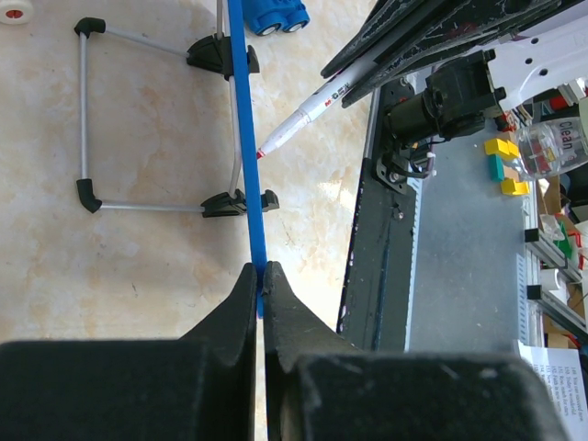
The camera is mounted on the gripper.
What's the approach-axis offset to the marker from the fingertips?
Ignoring sideways offset, the marker is ahead of the fingertips along the gripper's axis by 8.7 cm.

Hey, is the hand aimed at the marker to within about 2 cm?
Nope

